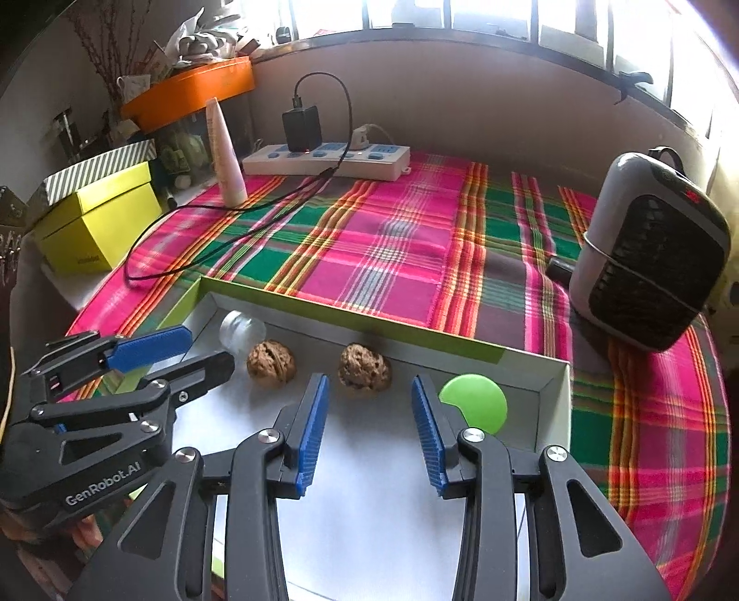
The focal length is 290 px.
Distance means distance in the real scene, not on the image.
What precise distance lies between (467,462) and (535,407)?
9.5 cm

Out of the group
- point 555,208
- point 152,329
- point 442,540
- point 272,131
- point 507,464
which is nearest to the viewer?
point 507,464

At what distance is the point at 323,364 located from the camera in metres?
0.168

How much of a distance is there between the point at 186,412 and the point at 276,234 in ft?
0.601

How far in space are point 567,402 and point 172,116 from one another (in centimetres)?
58.4

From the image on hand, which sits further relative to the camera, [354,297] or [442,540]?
[354,297]

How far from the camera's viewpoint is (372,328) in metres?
0.151

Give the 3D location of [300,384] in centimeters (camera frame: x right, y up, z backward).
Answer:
(-3.9, -4.3, -16.0)

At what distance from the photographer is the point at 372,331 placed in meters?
0.153

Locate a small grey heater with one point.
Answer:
(651,249)

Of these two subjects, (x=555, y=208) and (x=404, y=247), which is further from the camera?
(x=555, y=208)

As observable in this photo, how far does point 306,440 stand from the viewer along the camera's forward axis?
0.078 metres

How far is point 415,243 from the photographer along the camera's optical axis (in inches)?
9.30

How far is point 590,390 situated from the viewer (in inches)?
5.44

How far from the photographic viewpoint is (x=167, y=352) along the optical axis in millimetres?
139

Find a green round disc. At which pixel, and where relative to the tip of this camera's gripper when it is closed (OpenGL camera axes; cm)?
(475, 402), offset (4.7, -0.4, 1.4)

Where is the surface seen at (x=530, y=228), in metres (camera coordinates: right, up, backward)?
(0.169, 0.085, -0.252)

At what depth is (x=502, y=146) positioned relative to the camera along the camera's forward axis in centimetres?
36.4

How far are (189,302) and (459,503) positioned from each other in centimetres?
20.8
